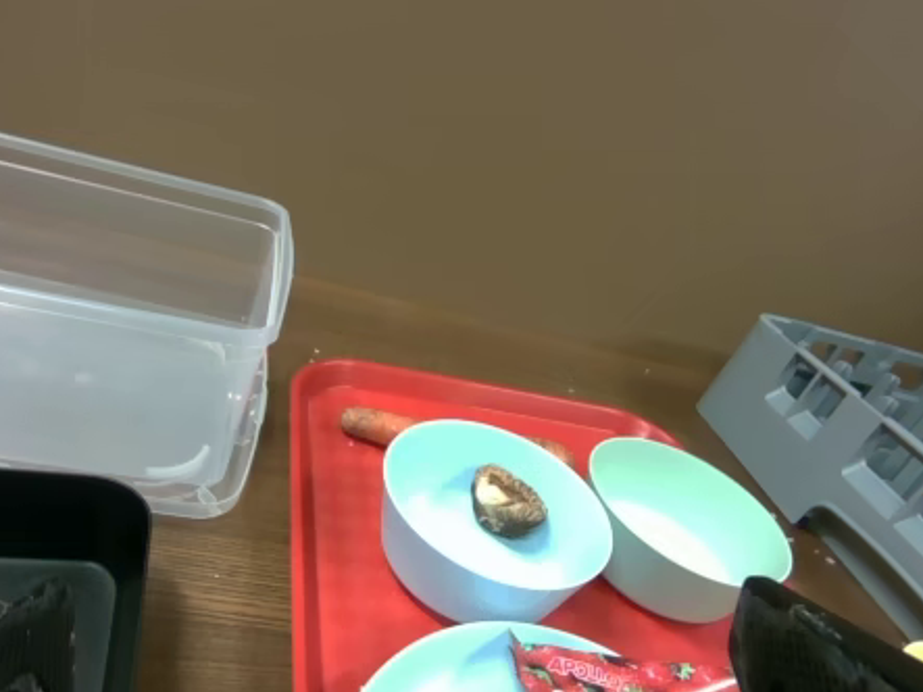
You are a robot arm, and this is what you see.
Operator: Is the bowl near (484, 578) located at the right of the gripper, in this picture?
(a) Yes (b) No
Robot: a
Operator: What's the remaining forward stroke to the bowl near (484, 578)?
(a) 12.3in (b) 5.9in
Robot: b
